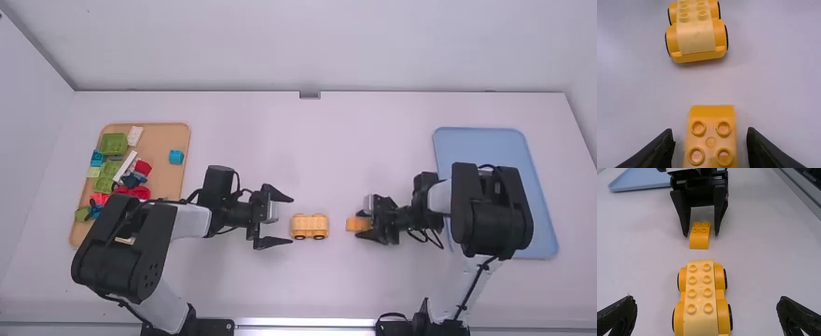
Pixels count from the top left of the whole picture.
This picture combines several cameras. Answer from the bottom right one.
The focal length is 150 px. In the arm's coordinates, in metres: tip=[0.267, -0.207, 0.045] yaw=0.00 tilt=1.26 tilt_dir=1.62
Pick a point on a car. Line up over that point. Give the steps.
Car: pixel (700, 299)
Going straight down, the gripper lands at: (713, 329)
Error right in the image ≈ -0.011 m
Error up in the image ≈ 0.027 m
Image right, in the arm's axes = (cos(yaw), sin(yaw)) = (cos(0.00), sin(0.00)) = (1.000, 0.000)
Image up, in the arm's axes = (-sin(yaw), cos(yaw)) = (0.000, 1.000)
Move = error right · image right + error up · image up = -0.011 · (1.000, 0.000) + 0.027 · (0.000, 1.000) = (-0.011, 0.027) m
New position = tip + move = (0.267, -0.207) + (-0.011, 0.027) = (0.256, -0.180) m
Distance to move = √((-0.011)² + 0.027²) = 0.029 m
Already lined up (within 0.02 m)? 0.029 ≥ 0.02, so no
